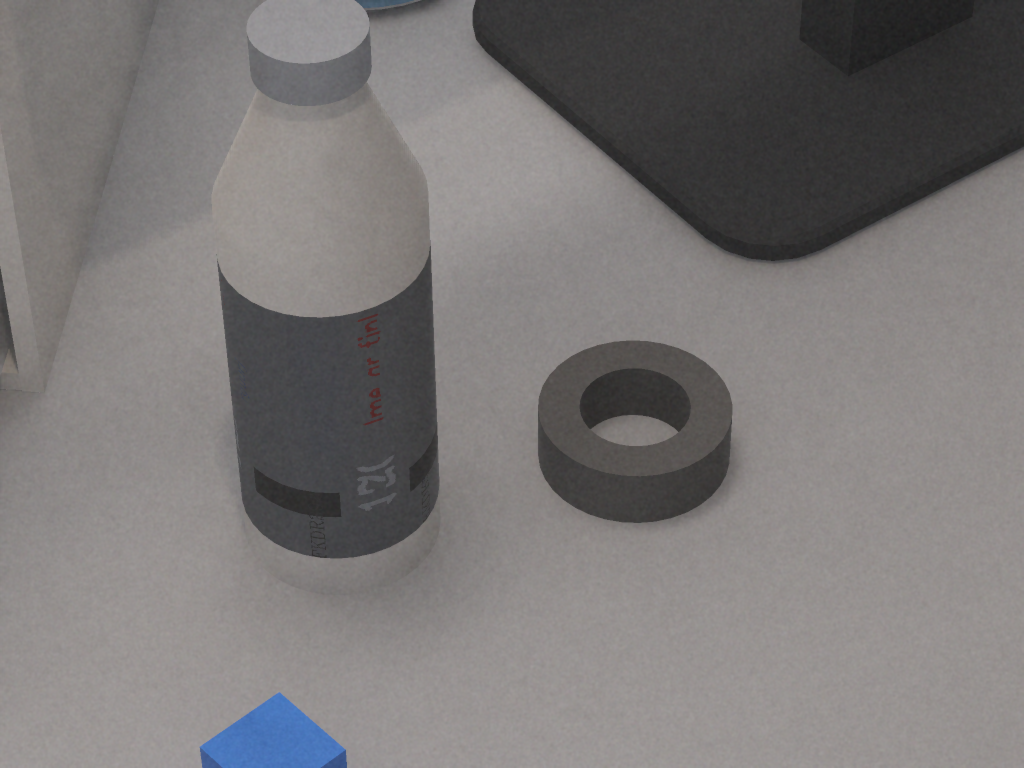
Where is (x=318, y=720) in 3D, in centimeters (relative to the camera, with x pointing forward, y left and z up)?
(78.0, 5.2, -9.0)

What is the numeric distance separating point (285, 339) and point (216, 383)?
0.131 metres

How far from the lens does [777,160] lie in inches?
36.70

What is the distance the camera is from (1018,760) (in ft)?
2.521

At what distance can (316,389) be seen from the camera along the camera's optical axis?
0.758 meters

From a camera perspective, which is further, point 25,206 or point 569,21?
point 569,21

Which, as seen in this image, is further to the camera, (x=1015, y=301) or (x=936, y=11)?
(x=936, y=11)

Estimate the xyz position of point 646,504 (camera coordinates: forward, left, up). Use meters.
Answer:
(0.827, -0.038, -0.034)

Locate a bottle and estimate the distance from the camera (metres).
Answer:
(327,310), 0.739 metres

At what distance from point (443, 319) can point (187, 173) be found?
4.33 inches

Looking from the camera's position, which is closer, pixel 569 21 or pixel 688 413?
pixel 688 413

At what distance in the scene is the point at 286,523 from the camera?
0.797 metres

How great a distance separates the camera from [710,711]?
0.781 metres

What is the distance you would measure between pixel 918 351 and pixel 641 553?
119 mm

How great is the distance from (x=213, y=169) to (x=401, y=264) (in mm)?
221

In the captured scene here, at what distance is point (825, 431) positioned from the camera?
858mm

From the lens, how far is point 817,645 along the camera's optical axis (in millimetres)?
798

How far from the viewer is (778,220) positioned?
911 millimetres
